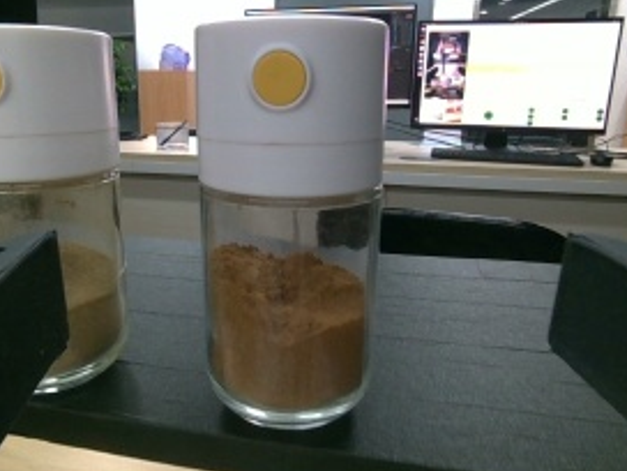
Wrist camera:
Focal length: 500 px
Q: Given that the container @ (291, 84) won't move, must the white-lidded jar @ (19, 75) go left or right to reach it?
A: right
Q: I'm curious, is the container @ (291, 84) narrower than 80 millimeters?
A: Yes
